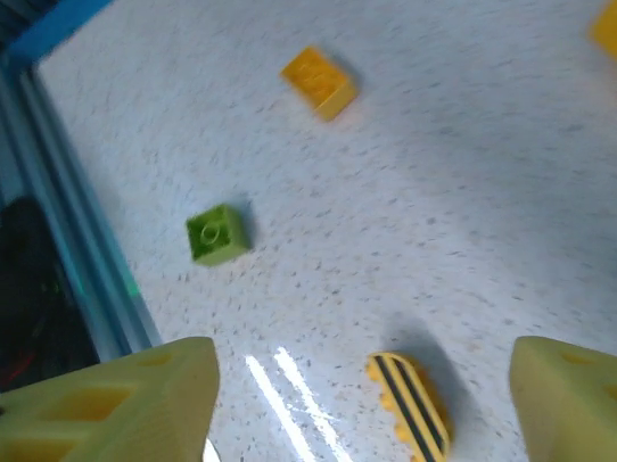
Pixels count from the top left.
Check whether the camera can see a striped brick. Answer in JSON.
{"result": true}
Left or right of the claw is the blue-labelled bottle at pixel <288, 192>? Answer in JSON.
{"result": null}
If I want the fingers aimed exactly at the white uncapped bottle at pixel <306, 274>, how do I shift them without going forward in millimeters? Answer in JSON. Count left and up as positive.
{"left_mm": null, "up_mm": null}
